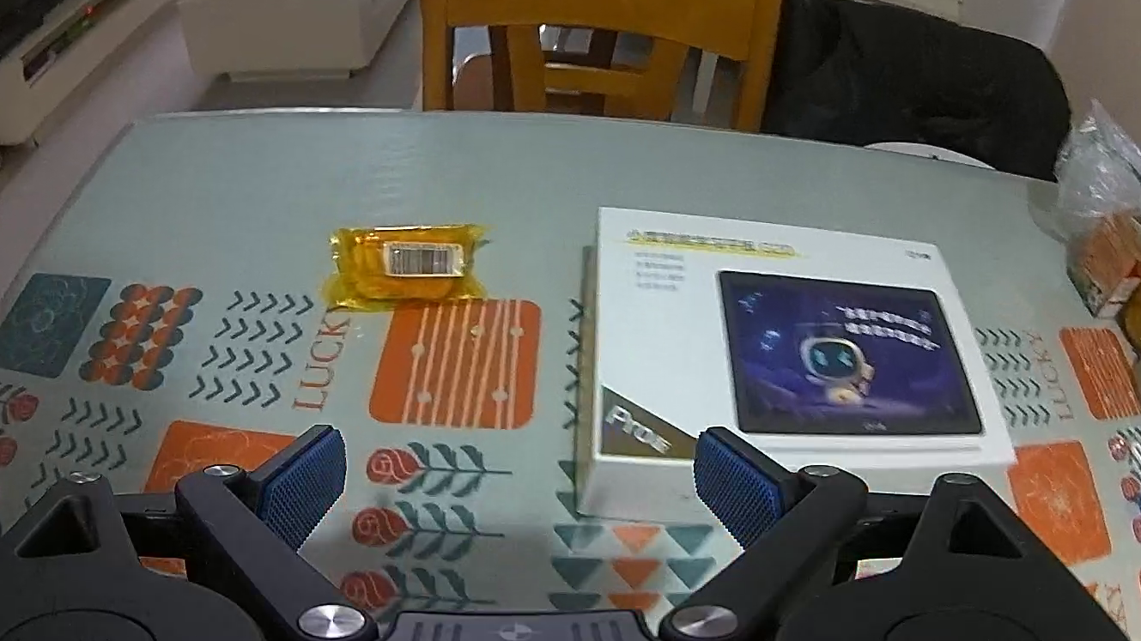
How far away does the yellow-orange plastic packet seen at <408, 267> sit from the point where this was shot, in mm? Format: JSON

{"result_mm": 412}

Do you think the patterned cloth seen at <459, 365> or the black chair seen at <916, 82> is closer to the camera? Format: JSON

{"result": "patterned cloth"}

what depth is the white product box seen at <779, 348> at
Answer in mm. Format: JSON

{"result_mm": 326}

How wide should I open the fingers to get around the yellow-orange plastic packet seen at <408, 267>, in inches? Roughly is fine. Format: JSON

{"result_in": 2}

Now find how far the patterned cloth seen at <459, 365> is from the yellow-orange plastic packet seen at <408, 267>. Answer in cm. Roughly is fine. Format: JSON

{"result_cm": 7}

